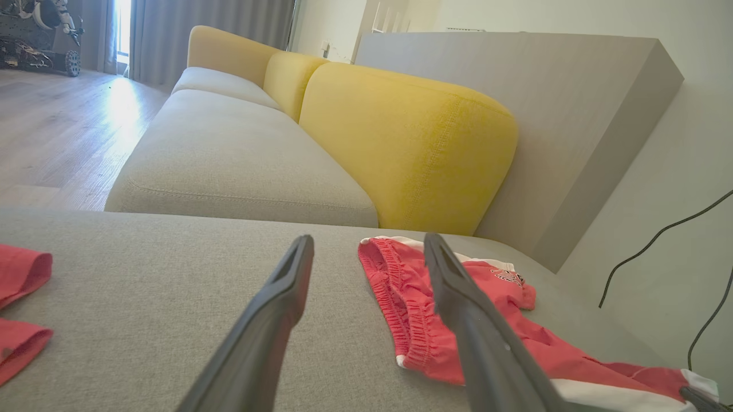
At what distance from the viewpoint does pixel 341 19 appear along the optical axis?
1.92 m

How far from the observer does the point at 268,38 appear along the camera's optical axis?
309.4cm

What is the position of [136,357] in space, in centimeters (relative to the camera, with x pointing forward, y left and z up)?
(18.9, 16.1, -9.7)

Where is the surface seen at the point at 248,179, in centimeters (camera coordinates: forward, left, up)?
(58.5, 24.8, 8.3)

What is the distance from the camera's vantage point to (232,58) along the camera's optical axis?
2.35 metres

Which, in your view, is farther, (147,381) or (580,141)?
(580,141)

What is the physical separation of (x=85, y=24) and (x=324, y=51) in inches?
90.13

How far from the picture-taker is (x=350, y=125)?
1.00 m

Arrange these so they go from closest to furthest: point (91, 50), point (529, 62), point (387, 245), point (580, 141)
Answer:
point (387, 245)
point (580, 141)
point (529, 62)
point (91, 50)

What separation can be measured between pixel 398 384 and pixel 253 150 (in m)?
0.64

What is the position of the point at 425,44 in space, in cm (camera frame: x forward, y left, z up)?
(118.4, -25.5, 74.8)

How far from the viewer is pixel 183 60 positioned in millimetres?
2848

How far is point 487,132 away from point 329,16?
204.6 centimetres

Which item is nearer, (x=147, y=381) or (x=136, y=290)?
(x=147, y=381)

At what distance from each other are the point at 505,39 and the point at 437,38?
35.3 centimetres

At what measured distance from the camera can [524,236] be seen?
30.21 inches

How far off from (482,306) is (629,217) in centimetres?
99.1

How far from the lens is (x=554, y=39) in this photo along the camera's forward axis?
72.8 centimetres

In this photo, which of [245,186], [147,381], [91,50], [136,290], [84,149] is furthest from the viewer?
[91,50]

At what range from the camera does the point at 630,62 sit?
58.3 centimetres

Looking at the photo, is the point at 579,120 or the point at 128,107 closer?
the point at 579,120

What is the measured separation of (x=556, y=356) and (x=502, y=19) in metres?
1.40

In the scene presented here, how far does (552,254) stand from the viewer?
822 mm
